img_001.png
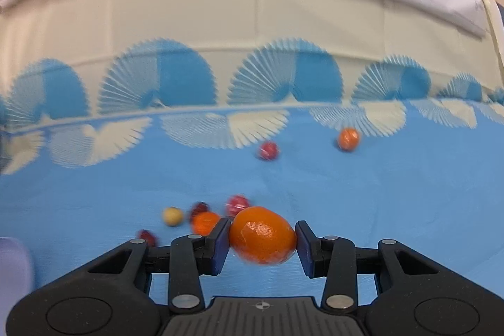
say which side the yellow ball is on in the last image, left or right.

Left

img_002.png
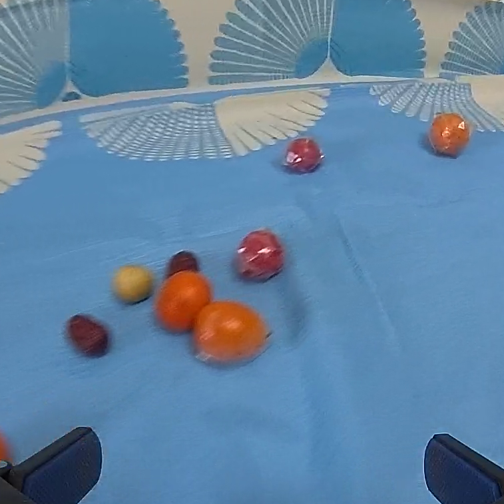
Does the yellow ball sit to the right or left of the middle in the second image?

Left

